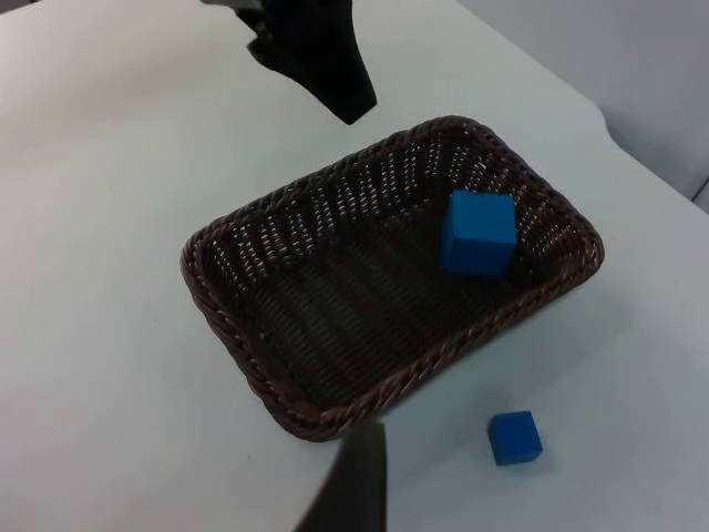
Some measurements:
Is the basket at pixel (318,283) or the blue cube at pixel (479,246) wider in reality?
basket
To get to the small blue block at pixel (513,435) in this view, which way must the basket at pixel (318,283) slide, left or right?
right
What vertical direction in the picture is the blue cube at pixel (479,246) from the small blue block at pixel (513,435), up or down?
up
